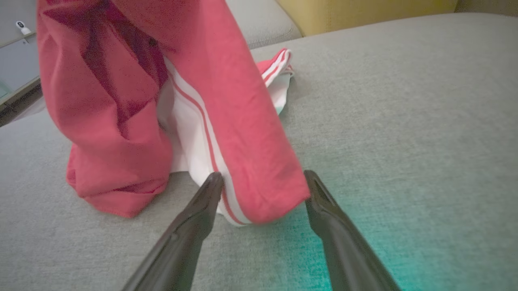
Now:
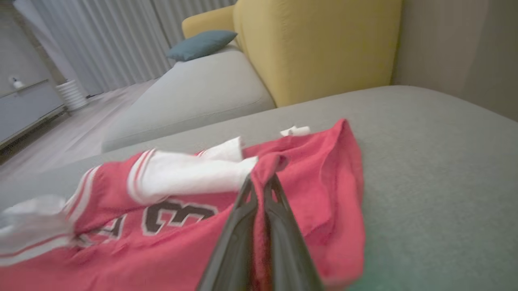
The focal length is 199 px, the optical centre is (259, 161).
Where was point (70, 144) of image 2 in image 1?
hidden
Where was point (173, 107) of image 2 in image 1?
hidden
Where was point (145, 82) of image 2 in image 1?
hidden
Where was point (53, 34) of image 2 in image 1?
out of view
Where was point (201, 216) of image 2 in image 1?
hidden
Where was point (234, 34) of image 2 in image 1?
out of view
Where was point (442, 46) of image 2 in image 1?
out of view
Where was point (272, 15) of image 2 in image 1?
out of view
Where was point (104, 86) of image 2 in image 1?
hidden
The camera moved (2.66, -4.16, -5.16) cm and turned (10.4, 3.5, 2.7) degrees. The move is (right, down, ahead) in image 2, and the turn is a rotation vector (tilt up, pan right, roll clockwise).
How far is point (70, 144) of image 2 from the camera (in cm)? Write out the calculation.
In image 1: hidden, so can't triangulate
Depth ≈ 163.9 cm
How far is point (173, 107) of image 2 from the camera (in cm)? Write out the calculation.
In image 1: hidden, so can't triangulate
Depth ≈ 61.0 cm
